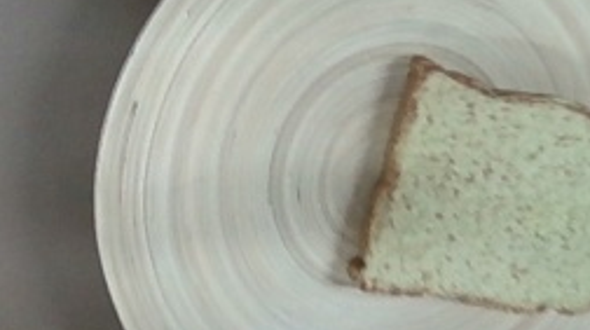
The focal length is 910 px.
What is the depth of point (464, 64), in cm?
45.3
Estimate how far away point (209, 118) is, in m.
0.413
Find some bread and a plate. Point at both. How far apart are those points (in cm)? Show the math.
Bread: at (513, 195), depth ≈ 45.8 cm
Plate: at (247, 120), depth ≈ 42.5 cm
Difference across the image ≈ 13.7 cm
Depth difference = 45.8 - 42.5 = 3.3 cm
Straight-line distance = √(difference across the image² + depth difference²) = √(13.7² + 3.3²) = 14.1 cm
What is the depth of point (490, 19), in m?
0.444
